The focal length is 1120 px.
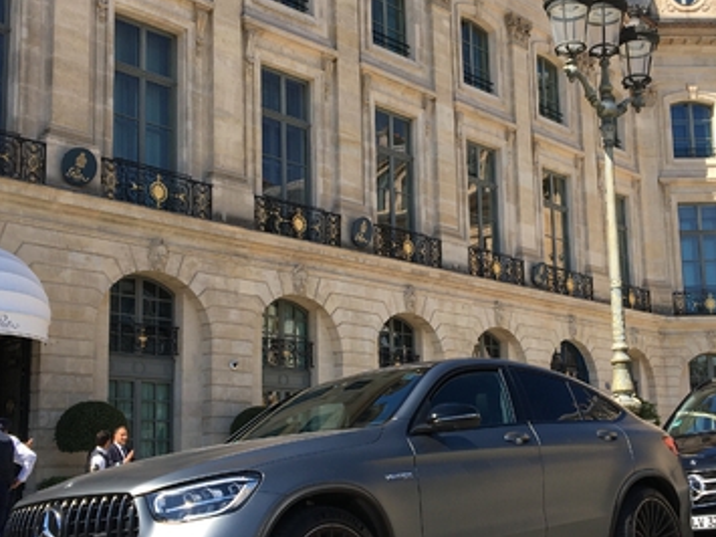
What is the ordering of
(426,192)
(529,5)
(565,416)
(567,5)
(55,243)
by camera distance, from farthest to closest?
(529,5) > (426,192) > (55,243) > (567,5) > (565,416)

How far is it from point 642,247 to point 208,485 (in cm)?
3129

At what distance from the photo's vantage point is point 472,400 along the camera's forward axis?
279 inches

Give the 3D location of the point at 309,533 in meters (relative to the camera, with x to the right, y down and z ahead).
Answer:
(-0.24, 1.32, 5.59)

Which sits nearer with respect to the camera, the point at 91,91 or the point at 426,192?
the point at 91,91

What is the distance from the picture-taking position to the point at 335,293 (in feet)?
74.3

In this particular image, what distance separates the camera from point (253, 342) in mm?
20771

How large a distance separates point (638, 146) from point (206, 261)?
66.2 feet

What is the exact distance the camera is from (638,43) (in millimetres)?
14528

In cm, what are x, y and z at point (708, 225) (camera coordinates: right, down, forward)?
(1162, -145, 3665)

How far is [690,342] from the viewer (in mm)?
34919

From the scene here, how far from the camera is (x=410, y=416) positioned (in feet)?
21.3

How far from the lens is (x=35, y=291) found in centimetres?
1640

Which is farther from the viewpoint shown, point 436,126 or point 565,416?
point 436,126

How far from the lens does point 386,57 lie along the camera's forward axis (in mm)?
25746

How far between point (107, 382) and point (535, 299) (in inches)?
514

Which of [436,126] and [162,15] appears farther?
[436,126]

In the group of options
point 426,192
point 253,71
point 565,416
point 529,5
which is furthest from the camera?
point 529,5

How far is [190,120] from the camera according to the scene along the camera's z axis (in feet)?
68.3

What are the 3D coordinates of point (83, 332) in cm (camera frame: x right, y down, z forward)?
(-432, 101, 1808)

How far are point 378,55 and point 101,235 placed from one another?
934 centimetres

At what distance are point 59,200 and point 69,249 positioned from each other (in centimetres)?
78

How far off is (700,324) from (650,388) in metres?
2.78
